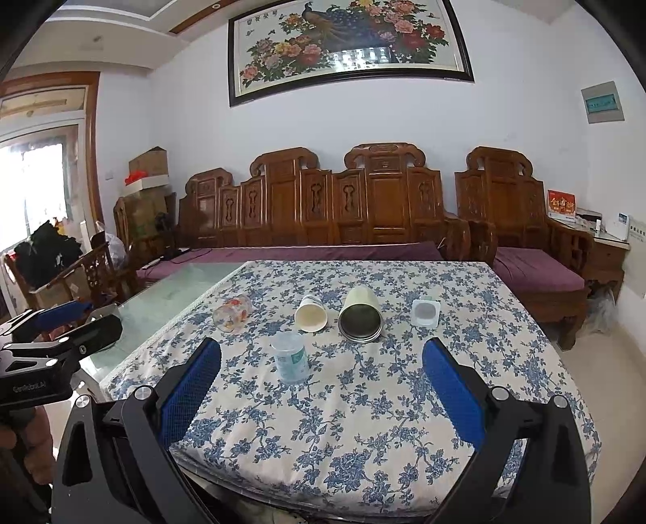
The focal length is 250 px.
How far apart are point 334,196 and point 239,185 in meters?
0.758

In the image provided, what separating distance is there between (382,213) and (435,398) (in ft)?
4.310

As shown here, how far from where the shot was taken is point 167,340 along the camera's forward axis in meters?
0.537

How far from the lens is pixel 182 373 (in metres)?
0.082

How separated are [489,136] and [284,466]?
188.8 centimetres

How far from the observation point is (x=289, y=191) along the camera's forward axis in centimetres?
164.6

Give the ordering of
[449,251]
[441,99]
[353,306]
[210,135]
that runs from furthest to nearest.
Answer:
1. [210,135]
2. [441,99]
3. [449,251]
4. [353,306]

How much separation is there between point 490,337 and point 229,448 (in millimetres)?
537

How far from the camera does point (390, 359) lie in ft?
1.439

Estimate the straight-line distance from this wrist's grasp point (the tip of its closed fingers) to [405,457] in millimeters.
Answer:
262

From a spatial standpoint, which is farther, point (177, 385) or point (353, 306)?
point (353, 306)

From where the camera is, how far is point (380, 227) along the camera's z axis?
1508mm

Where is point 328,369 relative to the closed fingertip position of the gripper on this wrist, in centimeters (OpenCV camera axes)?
(1.1, 14.3, 30.6)

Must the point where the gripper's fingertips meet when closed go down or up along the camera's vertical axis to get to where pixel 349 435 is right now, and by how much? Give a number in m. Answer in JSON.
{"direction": "down", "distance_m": 0.195}

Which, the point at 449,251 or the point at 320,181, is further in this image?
the point at 320,181

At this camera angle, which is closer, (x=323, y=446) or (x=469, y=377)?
(x=469, y=377)

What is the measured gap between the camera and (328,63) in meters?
1.283

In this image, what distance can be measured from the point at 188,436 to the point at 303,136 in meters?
1.749

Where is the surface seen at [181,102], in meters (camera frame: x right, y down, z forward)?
(-1.308, -1.592, 1.647)

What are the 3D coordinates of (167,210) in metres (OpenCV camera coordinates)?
(-1.439, -0.576, 1.950)

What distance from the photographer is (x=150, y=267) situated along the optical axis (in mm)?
1516

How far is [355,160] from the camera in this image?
149.4 cm

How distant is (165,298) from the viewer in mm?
793

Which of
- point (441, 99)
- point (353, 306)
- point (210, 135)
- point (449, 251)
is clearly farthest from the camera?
point (210, 135)

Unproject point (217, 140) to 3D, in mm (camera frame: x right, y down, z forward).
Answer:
(-853, -1086, 1712)

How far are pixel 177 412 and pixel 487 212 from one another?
1696 millimetres

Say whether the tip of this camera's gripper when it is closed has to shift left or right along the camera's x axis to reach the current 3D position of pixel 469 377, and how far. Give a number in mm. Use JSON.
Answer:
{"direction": "right", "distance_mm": 56}
